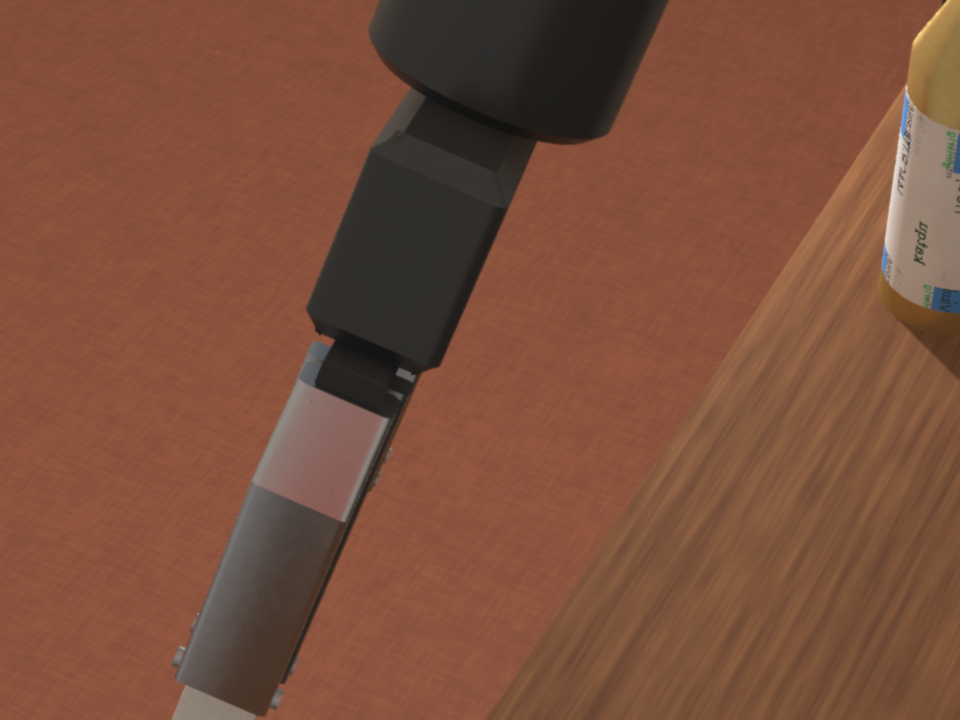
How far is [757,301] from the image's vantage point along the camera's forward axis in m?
2.473

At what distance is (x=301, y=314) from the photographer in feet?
8.078

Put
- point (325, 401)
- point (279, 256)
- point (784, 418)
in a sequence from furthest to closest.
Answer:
point (279, 256)
point (784, 418)
point (325, 401)

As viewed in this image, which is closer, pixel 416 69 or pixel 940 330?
pixel 416 69

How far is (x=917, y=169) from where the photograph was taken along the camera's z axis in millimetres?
1105

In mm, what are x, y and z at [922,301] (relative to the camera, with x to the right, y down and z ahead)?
(219, -29, 1147)

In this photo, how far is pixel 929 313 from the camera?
1.149 m

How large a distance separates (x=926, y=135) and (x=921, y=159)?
0.57 inches

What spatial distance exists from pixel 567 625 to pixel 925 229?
0.274 m

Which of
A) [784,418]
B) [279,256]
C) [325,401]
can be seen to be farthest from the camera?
[279,256]

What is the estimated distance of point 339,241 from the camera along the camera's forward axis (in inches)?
17.80

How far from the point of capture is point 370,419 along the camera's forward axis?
45.5cm

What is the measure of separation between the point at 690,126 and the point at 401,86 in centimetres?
35.2

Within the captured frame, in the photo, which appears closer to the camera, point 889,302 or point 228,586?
point 228,586

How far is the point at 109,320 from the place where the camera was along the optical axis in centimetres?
245.7

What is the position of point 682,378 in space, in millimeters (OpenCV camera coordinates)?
(208, 19, 2381)

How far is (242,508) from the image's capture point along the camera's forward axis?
0.452m

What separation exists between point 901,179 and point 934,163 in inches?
1.19

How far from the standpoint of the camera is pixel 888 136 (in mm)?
1282

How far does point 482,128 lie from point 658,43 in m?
2.411

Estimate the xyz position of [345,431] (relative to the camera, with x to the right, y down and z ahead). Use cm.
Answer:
(-2.6, 1.4, 45.3)

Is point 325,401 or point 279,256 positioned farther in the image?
point 279,256

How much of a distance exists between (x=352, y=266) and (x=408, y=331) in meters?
0.017
